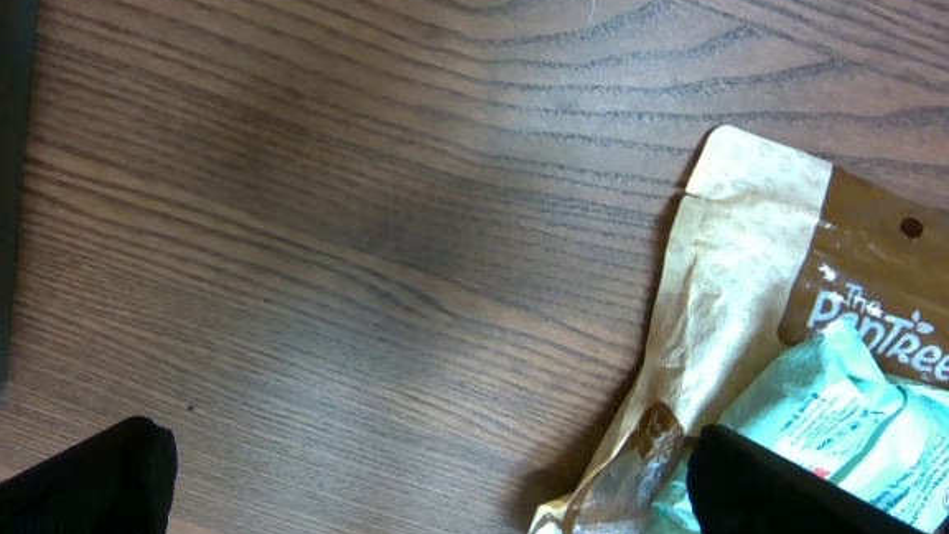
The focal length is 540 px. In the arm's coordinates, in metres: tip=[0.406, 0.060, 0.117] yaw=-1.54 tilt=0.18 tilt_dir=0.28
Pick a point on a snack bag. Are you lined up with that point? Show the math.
Snack bag: at (804, 249)
Where the gripper would land: (435, 259)
Offset right in the image ≈ 0.131 m
Offset up in the image ≈ 0.011 m
Image right, in the arm's axes = (cos(yaw), sin(yaw)) = (cos(-1.54), sin(-1.54)) = (0.031, -1.000)
Image up, in the arm's axes = (-sin(yaw), cos(yaw)) = (1.000, 0.031)
Move = offset right × image right + offset up × image up = 0.131 × (0.031, -1.000) + 0.011 × (1.000, 0.031) = (0.015, -0.131) m
Target = tip + move = (0.406, 0.060) + (0.015, -0.131) = (0.421, -0.071) m
Distance to move = √(0.015² + (-0.131)²) = 0.132 m
Lined up (within 0.02 m)? 0.132 ≥ 0.02, so no
